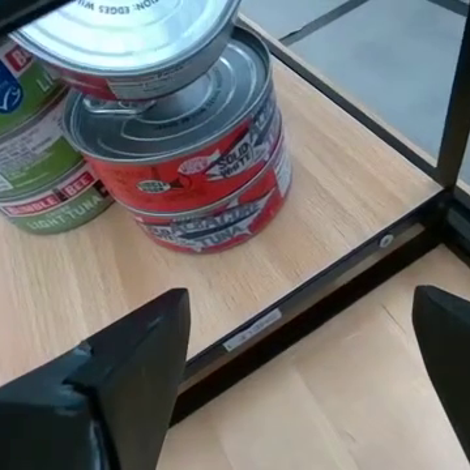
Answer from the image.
Is the red-labelled tuna can near 204,230 right of the gripper or left of it? Answer: left
left or right of the gripper, the tin near 175,156? Answer: left
How far should the fingers shift up or down, in the wrist frame, to be in line with the tin near 175,156, in cm? Answer: up 2.9cm
